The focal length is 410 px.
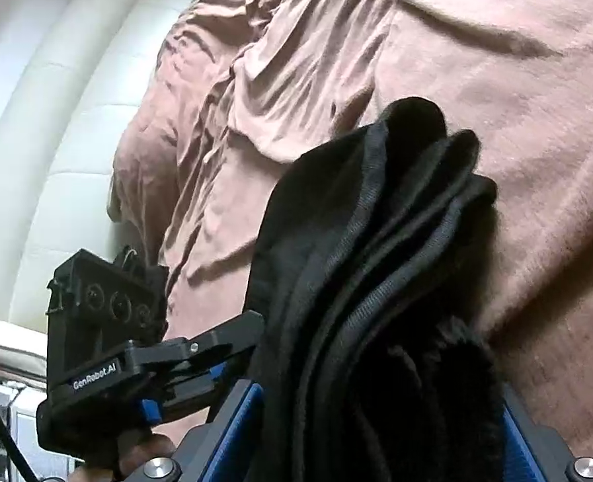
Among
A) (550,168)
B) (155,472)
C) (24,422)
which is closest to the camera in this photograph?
(155,472)

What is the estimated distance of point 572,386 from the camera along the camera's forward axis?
0.085 metres

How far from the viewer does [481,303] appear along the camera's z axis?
112 millimetres

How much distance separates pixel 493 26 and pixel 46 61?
4.366ft

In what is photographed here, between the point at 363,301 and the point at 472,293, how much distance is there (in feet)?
0.123

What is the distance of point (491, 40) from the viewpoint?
5.49 inches

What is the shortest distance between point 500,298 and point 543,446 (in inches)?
1.81

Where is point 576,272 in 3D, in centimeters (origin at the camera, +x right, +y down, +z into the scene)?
(7.1, 0.7, 9.1)

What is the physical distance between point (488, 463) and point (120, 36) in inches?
54.66

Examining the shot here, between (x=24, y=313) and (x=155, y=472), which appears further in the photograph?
(x=24, y=313)

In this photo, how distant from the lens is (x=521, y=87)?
0.401 feet

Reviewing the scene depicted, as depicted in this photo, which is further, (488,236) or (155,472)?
(488,236)

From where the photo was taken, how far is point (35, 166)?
99.3 cm

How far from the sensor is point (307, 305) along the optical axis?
0.108 m

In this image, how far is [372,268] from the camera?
104 mm

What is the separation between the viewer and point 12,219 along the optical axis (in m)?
0.955

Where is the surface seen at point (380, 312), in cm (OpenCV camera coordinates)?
(2.0, 1.7, 9.8)

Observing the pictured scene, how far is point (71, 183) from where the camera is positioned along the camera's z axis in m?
1.011

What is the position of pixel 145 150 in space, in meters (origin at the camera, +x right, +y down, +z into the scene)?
(-0.284, -0.170, 0.738)

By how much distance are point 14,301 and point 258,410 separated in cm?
110.6

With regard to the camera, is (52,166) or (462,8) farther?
(52,166)

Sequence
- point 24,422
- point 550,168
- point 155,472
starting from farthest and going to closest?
point 24,422
point 550,168
point 155,472

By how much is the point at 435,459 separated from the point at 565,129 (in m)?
0.100
